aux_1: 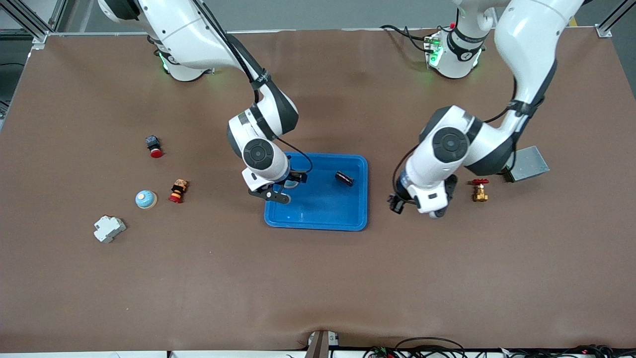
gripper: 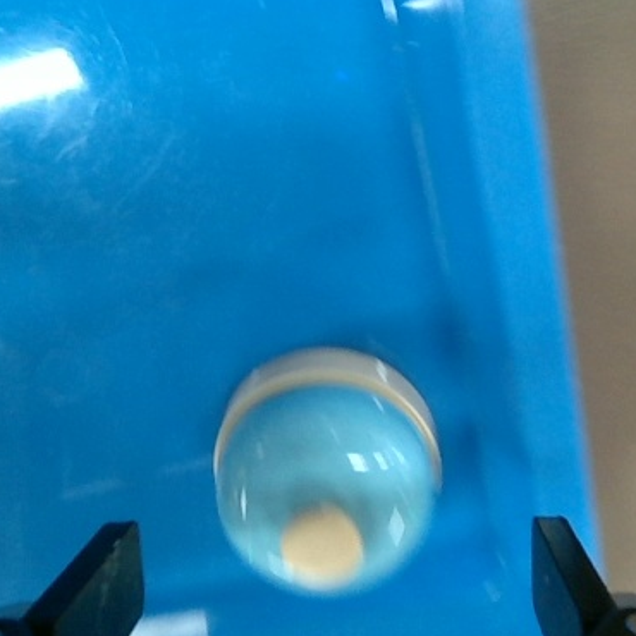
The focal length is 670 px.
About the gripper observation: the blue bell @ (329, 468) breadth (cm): 6.1
